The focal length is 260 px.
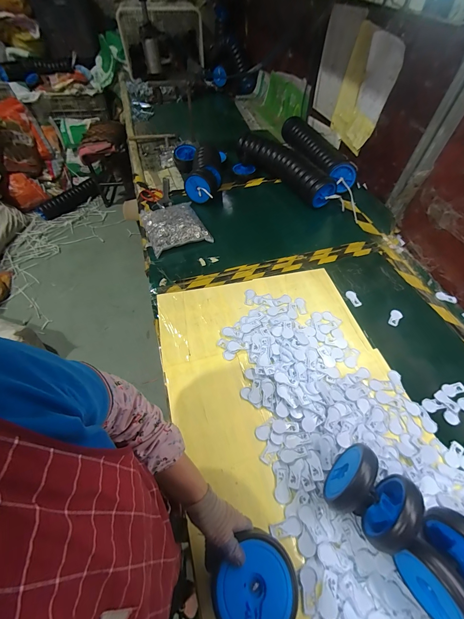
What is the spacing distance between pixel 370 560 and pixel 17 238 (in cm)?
266.1

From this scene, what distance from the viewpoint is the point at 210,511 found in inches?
16.58

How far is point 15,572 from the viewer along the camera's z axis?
168mm

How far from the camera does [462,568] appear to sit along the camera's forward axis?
449mm

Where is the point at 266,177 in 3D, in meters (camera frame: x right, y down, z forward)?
(0.172, -0.663, 1.319)

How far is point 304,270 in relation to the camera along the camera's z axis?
965 mm

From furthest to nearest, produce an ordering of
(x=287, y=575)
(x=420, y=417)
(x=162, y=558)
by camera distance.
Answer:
1. (x=420, y=417)
2. (x=287, y=575)
3. (x=162, y=558)

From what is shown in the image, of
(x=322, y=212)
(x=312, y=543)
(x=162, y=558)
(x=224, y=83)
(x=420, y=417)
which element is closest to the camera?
(x=162, y=558)

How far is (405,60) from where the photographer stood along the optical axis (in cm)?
87.8

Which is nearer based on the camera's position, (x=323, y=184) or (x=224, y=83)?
(x=323, y=184)

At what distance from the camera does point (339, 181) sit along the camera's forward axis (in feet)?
3.98

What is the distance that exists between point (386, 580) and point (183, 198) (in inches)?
53.06

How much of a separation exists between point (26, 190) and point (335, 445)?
9.316 ft

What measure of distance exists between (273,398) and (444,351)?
0.54 meters

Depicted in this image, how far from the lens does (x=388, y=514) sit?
478 millimetres

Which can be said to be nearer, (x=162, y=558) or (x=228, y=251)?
(x=162, y=558)

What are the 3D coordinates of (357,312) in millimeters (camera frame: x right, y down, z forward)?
(417, 10, 871)

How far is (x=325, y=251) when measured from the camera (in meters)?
1.02

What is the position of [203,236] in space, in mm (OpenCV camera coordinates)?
(-112, -290, 1041)

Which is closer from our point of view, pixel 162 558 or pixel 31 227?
pixel 162 558

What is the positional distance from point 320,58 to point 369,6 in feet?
1.12

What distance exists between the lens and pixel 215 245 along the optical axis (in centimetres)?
105.2

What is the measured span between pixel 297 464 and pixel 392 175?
43.32 inches
